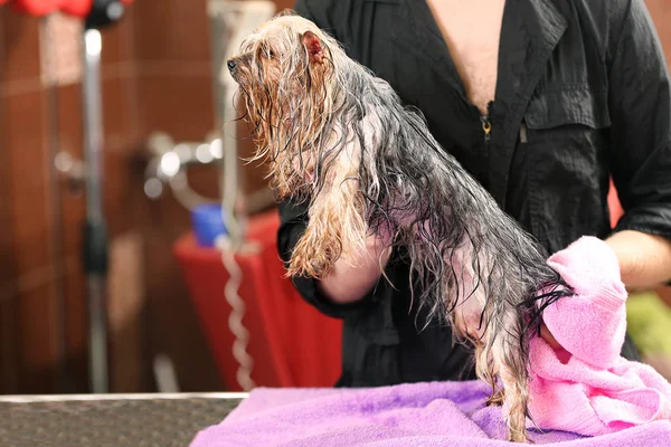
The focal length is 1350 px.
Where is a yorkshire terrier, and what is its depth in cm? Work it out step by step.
Location: (395, 199)
Edges: (247, 38), (529, 417)
Apparent span = √((529 − 247)² + (417 − 38)²) = 472 px
Actual span ≈ 49.0 cm
Distance = focal length × actual span ÷ apparent span = 1350 × 49.0 ÷ 472 = 140.1 cm
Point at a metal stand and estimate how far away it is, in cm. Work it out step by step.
Location: (96, 217)
Edges: (90, 29), (100, 391)
Apparent span = √((100 − 90)² + (391 − 29)²) = 362 px
Actual span ≈ 66.7 cm
Distance = focal length × actual span ÷ apparent span = 1350 × 66.7 ÷ 362 = 248.7 cm
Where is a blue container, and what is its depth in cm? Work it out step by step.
Location: (208, 224)
Edges: (207, 203), (208, 246)
Apparent span = √((208 − 207)² + (246 − 203)²) = 43 px
Actual span ≈ 8.2 cm
Distance = focal length × actual span ÷ apparent span = 1350 × 8.2 ÷ 43 = 257.4 cm
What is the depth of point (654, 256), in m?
1.62
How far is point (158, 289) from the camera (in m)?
3.19
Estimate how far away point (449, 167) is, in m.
1.43
